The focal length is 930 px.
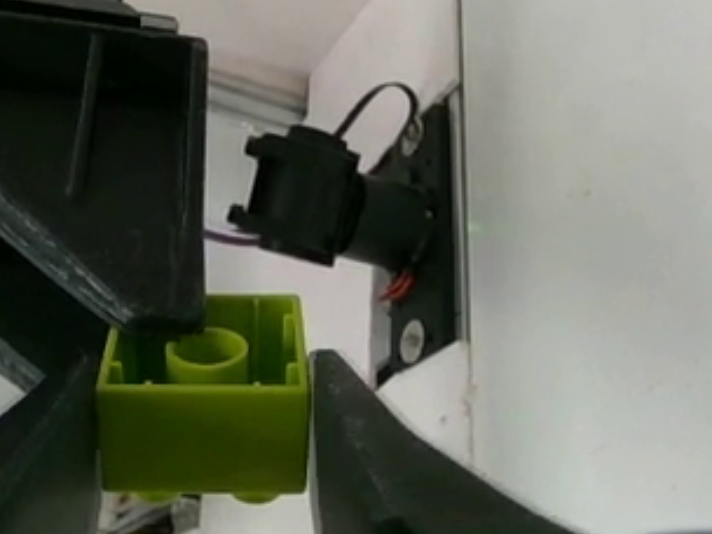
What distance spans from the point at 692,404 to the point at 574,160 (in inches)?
6.71

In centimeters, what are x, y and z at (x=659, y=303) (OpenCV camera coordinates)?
(14.1, 1.7, 45.5)

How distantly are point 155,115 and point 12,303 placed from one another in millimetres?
50

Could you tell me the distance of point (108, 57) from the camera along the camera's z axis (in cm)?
19.6

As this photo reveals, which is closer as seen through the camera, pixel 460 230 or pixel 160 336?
pixel 160 336

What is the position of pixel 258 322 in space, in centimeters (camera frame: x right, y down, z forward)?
(-1.7, 1.0, 16.1)

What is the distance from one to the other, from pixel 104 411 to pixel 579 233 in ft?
1.378

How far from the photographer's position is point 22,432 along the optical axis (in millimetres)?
102

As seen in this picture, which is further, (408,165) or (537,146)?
(408,165)

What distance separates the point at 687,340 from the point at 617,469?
0.070m

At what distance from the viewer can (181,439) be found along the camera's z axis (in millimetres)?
139

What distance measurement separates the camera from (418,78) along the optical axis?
75.1 cm

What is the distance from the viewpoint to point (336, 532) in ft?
0.350

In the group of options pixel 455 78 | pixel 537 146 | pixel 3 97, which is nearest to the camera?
pixel 3 97

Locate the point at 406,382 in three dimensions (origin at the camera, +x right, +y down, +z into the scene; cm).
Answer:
(3.3, 8.0, 65.1)

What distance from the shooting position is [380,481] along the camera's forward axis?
0.091 metres

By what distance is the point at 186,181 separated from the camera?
0.567ft

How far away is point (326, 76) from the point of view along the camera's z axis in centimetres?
94.8

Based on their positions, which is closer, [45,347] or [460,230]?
[45,347]

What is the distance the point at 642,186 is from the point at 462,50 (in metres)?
0.252

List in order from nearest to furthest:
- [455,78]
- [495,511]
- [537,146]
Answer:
[495,511], [537,146], [455,78]

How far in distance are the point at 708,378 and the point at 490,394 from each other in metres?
0.161

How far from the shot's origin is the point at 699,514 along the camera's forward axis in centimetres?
40.5
